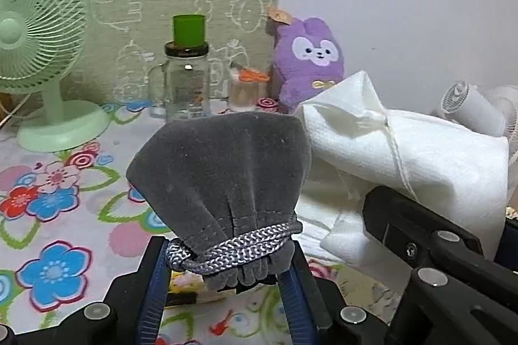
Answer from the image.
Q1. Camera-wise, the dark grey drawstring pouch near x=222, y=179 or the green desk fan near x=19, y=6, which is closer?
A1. the dark grey drawstring pouch

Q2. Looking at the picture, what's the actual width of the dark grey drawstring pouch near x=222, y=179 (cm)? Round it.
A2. approximately 4 centimetres

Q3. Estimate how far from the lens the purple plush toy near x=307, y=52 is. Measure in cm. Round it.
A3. approximately 59 centimetres

